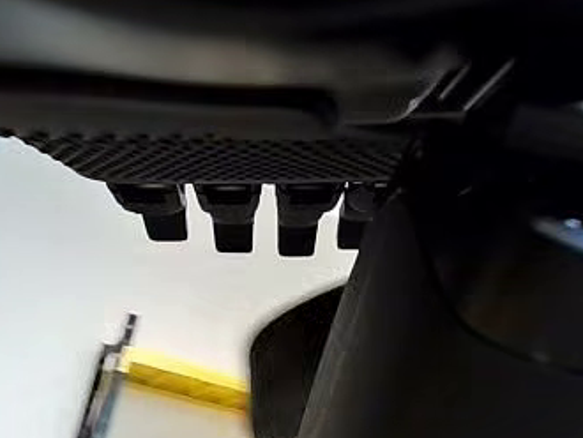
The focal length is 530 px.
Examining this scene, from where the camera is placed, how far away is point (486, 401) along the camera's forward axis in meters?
0.062

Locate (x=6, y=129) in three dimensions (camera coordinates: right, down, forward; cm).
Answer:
(-3.7, -1.1, 6.9)

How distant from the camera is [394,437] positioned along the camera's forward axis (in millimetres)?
66

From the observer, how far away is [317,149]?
0.076m

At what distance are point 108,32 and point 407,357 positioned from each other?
0.158ft

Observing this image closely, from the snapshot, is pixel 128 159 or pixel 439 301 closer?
pixel 439 301

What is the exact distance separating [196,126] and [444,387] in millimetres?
42

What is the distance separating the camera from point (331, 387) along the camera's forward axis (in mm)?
77

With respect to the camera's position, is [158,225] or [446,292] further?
[158,225]

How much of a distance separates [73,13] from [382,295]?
4.6 centimetres

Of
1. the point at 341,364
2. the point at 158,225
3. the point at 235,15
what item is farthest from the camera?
the point at 158,225

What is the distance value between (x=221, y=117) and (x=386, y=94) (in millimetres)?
18

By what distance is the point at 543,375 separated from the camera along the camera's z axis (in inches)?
2.37

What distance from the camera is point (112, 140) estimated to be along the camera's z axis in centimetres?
7.6

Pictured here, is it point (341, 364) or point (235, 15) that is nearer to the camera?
point (235, 15)

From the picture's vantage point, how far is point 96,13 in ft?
0.176

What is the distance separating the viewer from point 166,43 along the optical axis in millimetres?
56

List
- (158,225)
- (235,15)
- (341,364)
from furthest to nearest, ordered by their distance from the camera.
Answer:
(158,225) → (341,364) → (235,15)

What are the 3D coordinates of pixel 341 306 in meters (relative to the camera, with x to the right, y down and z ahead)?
(0.007, 0.013, 0.080)

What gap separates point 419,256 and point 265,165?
0.031 meters

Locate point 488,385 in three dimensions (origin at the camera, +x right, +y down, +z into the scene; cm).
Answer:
(2.3, 1.9, 6.1)

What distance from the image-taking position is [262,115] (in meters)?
0.062

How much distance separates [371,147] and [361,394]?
0.108 feet
